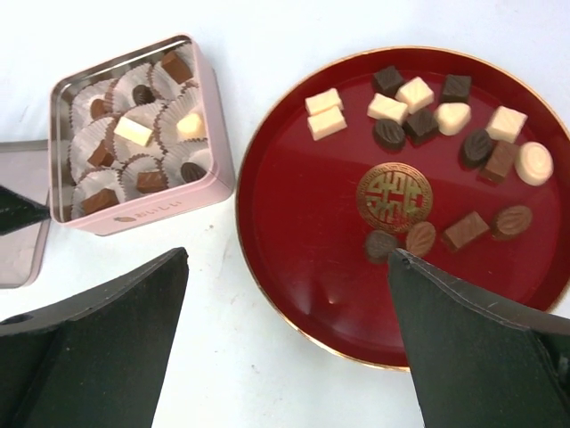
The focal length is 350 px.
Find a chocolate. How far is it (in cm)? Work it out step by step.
Position in the image: (386, 80)
Opposite edges: (379, 70), (395, 93)
Size in the image = sqrt((395 - 379)^2 + (93 - 70)^2) = 28 px
Real size: about 2.8 cm
Depth = focal length * real size / size in the image = 350 * 2.8 / 28 = 35.0 cm
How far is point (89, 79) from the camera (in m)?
0.405
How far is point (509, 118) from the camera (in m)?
0.309
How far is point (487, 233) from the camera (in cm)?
30.3
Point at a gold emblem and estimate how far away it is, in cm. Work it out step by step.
Position in the image: (394, 196)
Opposite edges: (356, 197), (432, 197)
Size in the image = 432 - 356 = 76 px
Real size: about 6.9 cm
Depth = focal length * real size / size in the image = 350 * 6.9 / 76 = 31.8 cm
